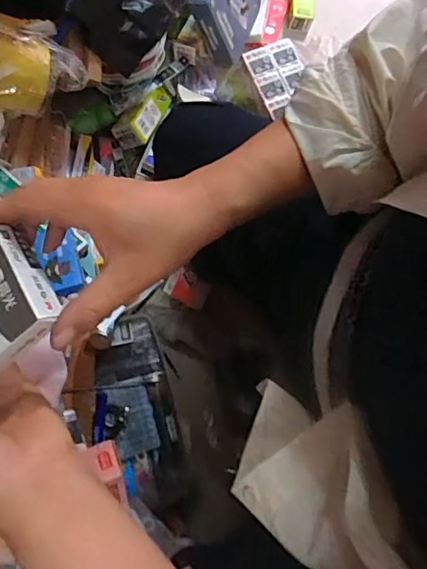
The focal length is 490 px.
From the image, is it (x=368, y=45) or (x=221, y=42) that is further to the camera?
(x=221, y=42)

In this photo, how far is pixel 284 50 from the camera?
2.507 feet

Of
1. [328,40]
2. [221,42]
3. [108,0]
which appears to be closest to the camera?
[108,0]

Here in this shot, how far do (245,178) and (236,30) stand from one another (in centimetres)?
68.0

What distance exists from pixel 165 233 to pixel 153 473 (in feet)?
1.680

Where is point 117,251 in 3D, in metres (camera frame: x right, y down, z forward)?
(-0.059, -0.022, 0.303)

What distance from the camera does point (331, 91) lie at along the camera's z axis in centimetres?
34.5

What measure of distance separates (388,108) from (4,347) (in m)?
0.291

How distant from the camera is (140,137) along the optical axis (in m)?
0.805

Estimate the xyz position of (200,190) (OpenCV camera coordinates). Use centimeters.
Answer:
(-0.9, -6.4, 32.5)

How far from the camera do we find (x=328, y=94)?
0.342m

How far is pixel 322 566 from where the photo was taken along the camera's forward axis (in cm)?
38.2

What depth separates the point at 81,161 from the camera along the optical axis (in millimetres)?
794

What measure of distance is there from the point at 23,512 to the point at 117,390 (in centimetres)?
43.1

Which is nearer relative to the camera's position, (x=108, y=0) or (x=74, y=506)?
(x=74, y=506)

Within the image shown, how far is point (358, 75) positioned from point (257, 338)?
0.552 metres

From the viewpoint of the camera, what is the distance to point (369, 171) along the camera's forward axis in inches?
13.87

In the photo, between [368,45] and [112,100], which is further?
[112,100]

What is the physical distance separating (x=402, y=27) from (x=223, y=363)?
59.4 cm

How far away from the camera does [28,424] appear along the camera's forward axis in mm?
324

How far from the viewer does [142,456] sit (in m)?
0.729

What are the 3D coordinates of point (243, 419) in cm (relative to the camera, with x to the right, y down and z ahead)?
(3.8, 17.7, 82.2)

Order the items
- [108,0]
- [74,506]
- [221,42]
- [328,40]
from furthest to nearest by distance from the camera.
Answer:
[221,42], [328,40], [108,0], [74,506]
